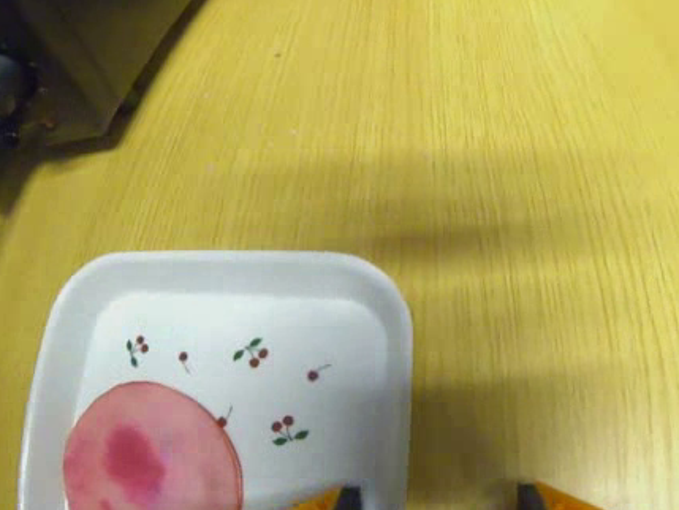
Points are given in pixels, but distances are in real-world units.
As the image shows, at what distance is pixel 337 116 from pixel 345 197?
5.7 cm

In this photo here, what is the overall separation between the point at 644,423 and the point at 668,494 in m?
0.029

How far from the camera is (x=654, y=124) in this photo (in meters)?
0.199

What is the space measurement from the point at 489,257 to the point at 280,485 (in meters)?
0.117

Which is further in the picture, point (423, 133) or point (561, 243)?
point (423, 133)

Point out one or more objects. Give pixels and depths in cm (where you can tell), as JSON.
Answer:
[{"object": "white square plate", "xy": [301, 327], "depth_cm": 18.5}, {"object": "toaster oven", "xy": [21, 3]}, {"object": "food", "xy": [149, 477], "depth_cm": 16.5}]

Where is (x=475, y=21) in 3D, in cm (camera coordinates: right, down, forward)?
(7.2, -15.8, 26.8)

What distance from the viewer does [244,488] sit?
0.158 metres

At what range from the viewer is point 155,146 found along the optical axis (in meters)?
0.266

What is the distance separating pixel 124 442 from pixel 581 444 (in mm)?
164

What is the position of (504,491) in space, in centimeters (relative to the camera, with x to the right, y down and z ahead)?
(4.7, 8.3, 13.7)

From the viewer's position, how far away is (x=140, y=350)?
0.648ft

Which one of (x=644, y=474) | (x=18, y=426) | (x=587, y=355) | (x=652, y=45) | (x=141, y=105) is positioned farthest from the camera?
(x=141, y=105)

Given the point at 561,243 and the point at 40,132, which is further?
the point at 40,132

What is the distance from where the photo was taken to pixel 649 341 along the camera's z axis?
15.0cm

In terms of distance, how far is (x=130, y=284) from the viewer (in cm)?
21.3

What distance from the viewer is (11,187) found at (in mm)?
292

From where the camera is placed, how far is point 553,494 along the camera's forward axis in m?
0.122
